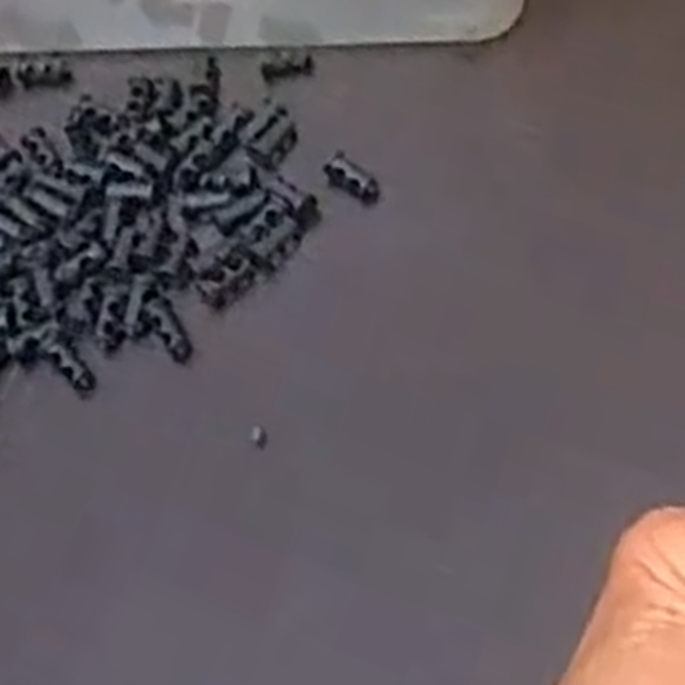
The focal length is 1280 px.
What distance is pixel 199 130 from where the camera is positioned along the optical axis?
0.40 metres

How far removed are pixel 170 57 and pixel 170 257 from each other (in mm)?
80

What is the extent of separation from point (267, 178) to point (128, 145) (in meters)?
0.05

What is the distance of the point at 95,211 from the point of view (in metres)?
0.39

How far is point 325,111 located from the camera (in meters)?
0.40

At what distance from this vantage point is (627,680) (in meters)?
0.22

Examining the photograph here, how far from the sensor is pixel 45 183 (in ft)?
1.29

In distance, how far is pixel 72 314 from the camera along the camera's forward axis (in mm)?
371

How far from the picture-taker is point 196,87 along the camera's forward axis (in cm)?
40.8

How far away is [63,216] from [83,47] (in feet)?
0.23

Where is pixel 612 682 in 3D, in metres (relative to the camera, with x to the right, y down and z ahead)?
(0.046, 0.058, 0.219)

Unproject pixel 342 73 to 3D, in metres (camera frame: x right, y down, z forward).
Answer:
(0.000, -0.086, 0.408)

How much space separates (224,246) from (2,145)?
3.35 inches

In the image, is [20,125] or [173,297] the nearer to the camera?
[173,297]

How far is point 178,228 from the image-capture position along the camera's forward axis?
0.38m

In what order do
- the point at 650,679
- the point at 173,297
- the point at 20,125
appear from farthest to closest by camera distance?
1. the point at 20,125
2. the point at 173,297
3. the point at 650,679

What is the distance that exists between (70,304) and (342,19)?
12.7cm

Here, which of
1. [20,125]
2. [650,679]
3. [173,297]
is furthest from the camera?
[20,125]

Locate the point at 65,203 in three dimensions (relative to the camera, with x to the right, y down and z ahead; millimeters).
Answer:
(-83, -42, 390)

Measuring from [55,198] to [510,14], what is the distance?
0.499 feet

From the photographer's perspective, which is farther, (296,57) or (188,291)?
(296,57)

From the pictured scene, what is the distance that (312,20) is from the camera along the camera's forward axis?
413 mm
